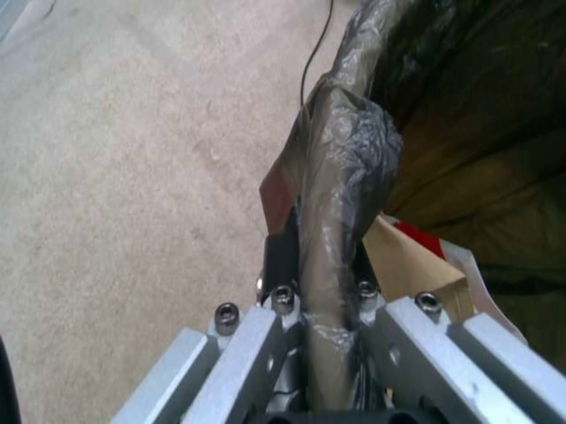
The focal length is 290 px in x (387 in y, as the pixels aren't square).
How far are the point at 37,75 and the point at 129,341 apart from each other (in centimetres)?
82.2

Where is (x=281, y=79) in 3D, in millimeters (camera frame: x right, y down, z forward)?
(0, -262, 749)

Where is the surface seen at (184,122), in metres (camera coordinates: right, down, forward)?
(-0.238, -0.170, 0.709)

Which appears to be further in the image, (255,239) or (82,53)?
(82,53)

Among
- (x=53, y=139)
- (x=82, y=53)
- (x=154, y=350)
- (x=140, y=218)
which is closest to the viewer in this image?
(x=154, y=350)

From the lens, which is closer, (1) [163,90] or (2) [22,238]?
(2) [22,238]

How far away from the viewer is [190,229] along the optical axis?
0.56m

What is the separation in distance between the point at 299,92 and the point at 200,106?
0.821 ft

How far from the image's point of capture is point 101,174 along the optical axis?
0.66 m

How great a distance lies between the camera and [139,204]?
0.60 meters

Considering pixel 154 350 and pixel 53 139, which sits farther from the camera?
pixel 53 139

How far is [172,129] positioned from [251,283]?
385mm

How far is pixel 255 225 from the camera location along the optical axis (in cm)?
55.0

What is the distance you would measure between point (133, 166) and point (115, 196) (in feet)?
0.22

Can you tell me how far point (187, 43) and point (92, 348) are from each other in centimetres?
69.2

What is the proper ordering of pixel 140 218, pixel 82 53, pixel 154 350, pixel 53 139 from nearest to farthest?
pixel 154 350, pixel 140 218, pixel 53 139, pixel 82 53

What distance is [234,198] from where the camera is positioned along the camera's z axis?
0.58m

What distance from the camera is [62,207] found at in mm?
619

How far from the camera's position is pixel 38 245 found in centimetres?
57.9

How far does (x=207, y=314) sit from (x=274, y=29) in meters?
0.68

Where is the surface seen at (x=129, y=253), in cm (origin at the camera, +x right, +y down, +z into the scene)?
(-29.0, 5.7, 54.7)

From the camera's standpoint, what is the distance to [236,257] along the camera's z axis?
0.52 m

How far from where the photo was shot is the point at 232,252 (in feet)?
1.74
